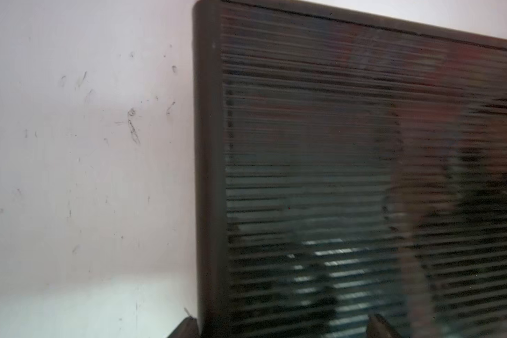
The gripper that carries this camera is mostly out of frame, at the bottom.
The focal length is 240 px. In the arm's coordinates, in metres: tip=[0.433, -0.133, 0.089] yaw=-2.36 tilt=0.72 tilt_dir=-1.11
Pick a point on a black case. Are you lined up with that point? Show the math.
Black case: pixel (379, 173)
Spot straight below the gripper: (275, 327)
Error right in the image ~ 0.056 m
Error up in the image ~ 0.067 m
Image right, in the arm's axes = (cos(yaw), sin(yaw)) = (cos(-2.36), sin(-2.36)) = (-0.710, -0.704)
Image up, in the arm's axes = (-sin(yaw), cos(yaw)) = (0.704, -0.710)
Move = error right * image right + error up * image up = 0.056 * (-0.710, -0.704) + 0.067 * (0.704, -0.710) = (0.007, -0.087) m
New position = tip + move = (0.433, -0.133) + (0.007, -0.087) = (0.440, -0.220) m
Length of the move = sqrt(0.007**2 + (-0.087)**2) = 0.087 m
Lined up (within 0.02 m)? 0.087 >= 0.02, so no
